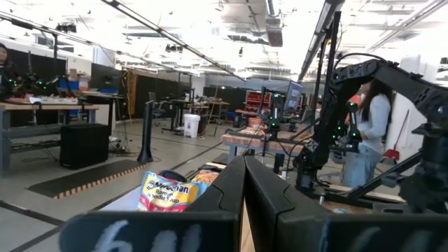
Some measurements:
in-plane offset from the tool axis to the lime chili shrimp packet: left 4.8 inches, down 8.8 inches
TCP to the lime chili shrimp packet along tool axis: 10.9 inches
